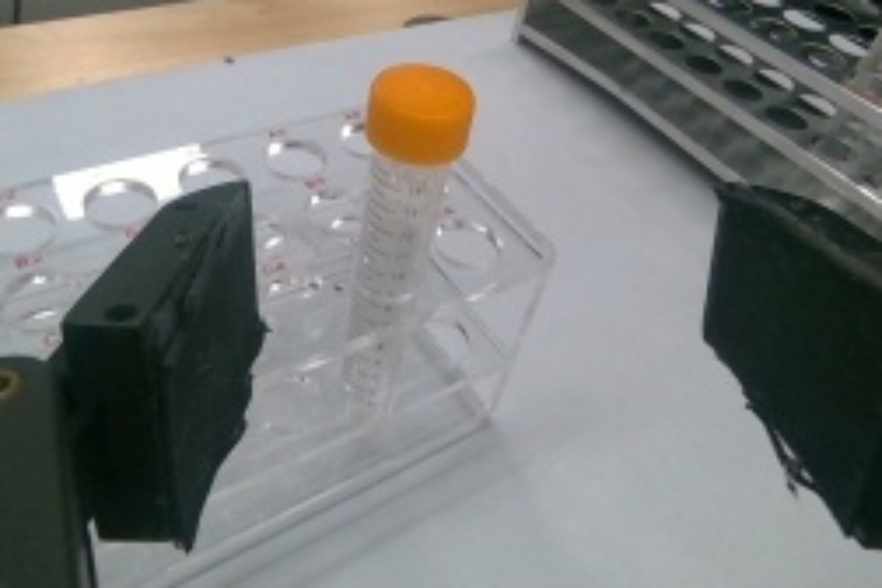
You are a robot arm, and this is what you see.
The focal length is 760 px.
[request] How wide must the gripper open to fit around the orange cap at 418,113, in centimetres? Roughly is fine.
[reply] 2
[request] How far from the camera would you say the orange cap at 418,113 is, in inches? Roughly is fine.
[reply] 6
